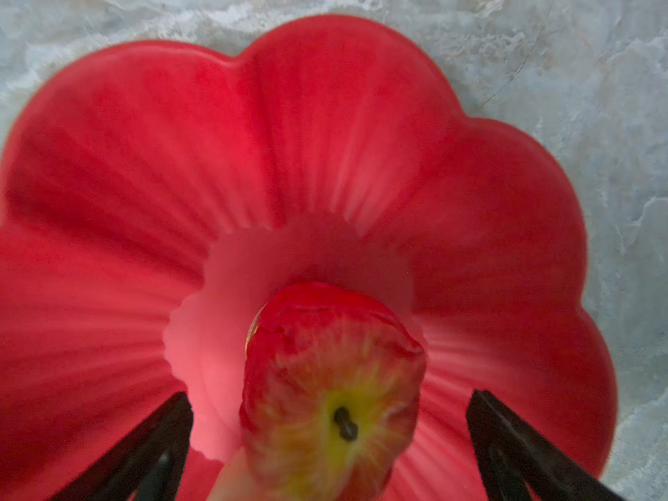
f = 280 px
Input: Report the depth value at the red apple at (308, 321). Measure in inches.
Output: ~3.5 in
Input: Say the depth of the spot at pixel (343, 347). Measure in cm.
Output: ~8.4 cm
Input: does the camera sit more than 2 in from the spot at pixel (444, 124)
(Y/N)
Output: Y
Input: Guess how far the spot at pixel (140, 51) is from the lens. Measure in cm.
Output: ~8.9 cm
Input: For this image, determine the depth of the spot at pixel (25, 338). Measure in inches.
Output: ~3.9 in
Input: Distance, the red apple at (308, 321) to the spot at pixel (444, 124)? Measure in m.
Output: ~0.090 m
